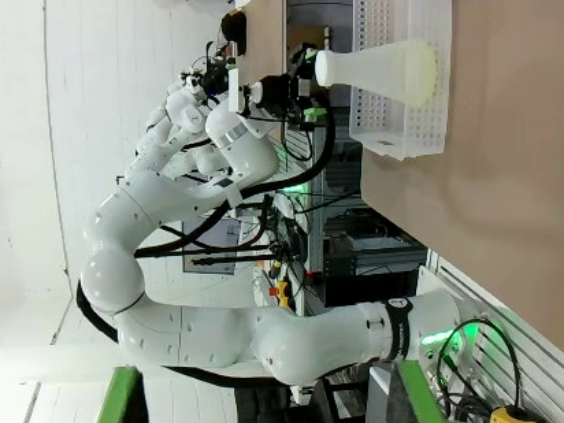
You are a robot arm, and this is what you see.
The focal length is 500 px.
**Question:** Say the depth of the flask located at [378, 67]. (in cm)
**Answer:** About 77.4 cm

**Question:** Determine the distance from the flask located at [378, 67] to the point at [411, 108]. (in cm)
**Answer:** About 13.9 cm

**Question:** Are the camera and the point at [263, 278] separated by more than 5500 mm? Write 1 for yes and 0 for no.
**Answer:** 0

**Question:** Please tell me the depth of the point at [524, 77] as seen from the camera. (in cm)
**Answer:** About 51.5 cm

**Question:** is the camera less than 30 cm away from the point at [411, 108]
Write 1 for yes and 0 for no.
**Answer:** 0

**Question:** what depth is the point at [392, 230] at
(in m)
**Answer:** About 2.433 m

